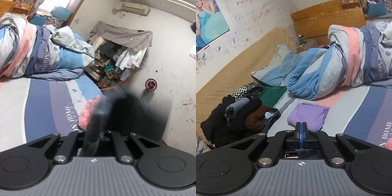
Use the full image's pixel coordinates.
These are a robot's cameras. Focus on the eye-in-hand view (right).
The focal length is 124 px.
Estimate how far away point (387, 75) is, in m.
0.74
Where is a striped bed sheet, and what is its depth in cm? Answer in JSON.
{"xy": [376, 106], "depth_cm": 69.3}
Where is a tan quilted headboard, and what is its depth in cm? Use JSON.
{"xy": [235, 70], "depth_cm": 132.6}
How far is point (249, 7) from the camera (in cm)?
151.0
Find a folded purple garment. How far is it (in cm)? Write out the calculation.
Pixel: (308, 115)
Endpoints: (291, 112), (325, 119)
Size in the image = √((325 - 291)² + (119 - 112)²) = 35 px
Actual size ≈ 24.7 cm
Depth = focal length · actual size / size in the image = 124 · 24.7 / 35 = 87.5 cm
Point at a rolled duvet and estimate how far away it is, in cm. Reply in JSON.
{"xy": [359, 59], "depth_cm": 79.1}
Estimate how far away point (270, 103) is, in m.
1.12
